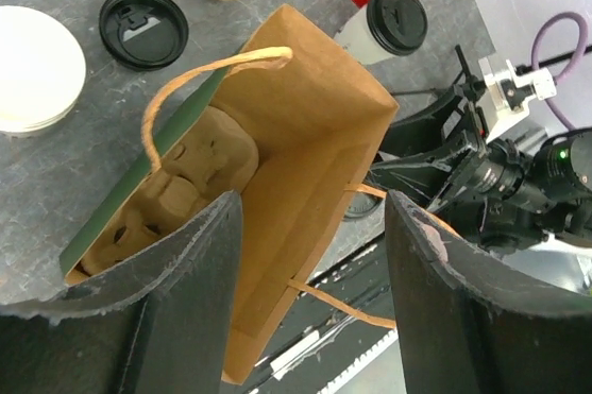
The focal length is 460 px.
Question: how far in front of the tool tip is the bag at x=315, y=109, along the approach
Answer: about 189 mm

